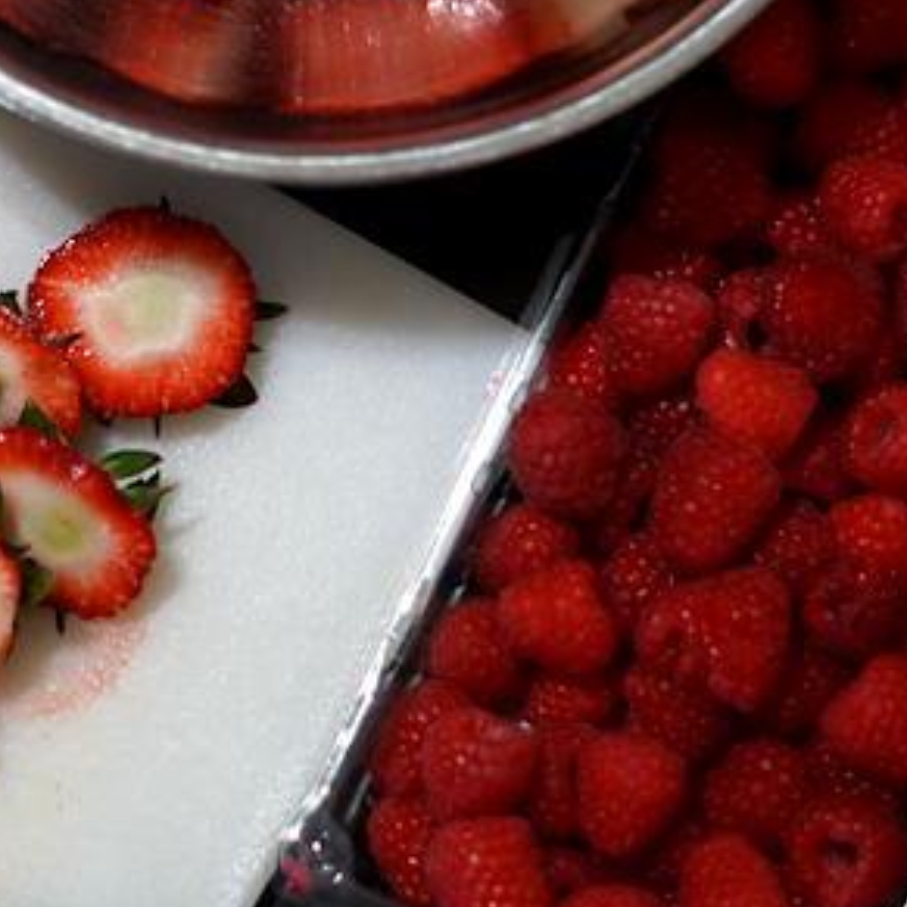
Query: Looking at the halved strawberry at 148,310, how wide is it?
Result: approx. 40mm
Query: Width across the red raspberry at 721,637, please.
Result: approx. 23mm
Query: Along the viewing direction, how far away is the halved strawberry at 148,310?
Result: approx. 513mm
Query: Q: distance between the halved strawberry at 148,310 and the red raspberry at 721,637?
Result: approx. 118mm
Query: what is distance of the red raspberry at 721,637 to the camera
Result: approx. 475mm
